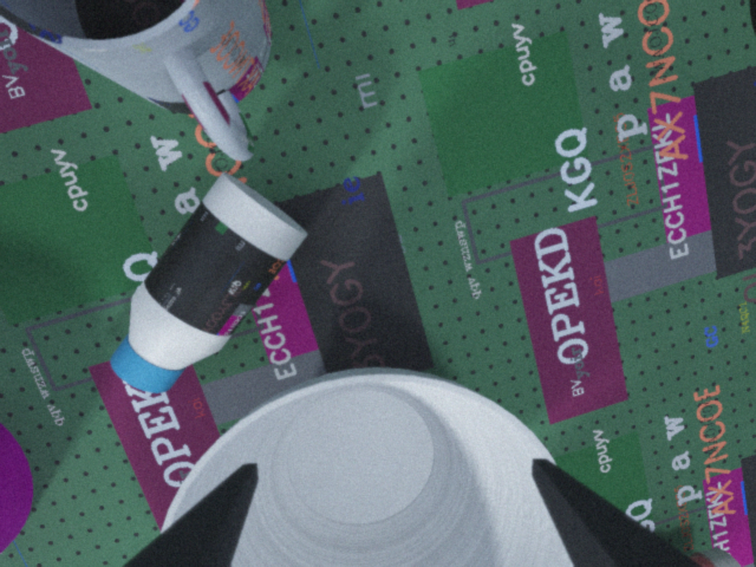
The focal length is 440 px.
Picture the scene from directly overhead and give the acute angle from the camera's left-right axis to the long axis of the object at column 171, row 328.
Approx. 52 deg.
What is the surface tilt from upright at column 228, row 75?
Approx. 0 deg.
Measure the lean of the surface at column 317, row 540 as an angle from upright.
Approx. 34 deg.
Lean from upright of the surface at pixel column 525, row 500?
Approx. 23 deg.
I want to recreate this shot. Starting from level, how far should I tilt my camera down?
Approx. 78 deg.
